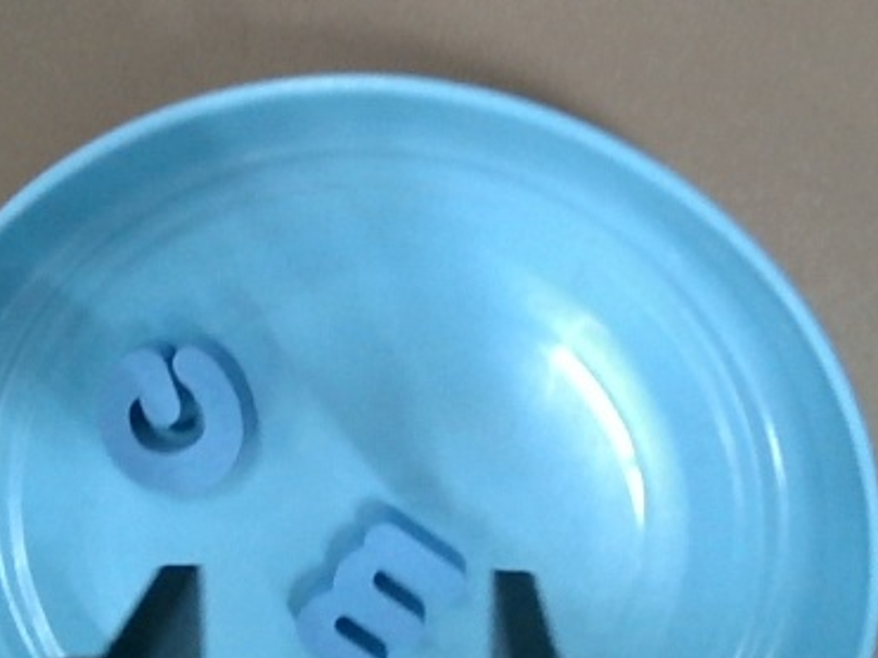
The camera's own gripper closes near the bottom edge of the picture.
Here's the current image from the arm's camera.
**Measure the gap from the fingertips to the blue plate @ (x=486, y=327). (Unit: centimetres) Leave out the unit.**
6.5

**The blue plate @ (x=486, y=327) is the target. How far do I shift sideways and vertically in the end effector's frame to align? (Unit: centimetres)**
2.7 to the right / 5.4 up

